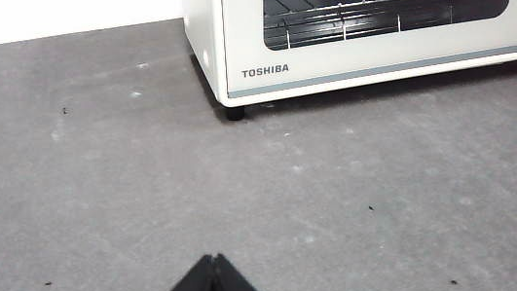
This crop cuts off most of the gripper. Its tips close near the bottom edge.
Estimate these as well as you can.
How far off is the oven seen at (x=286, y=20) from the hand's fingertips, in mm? About 289 millimeters from the oven seen at (x=286, y=20).
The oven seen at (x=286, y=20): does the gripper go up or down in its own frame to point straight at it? Move up.
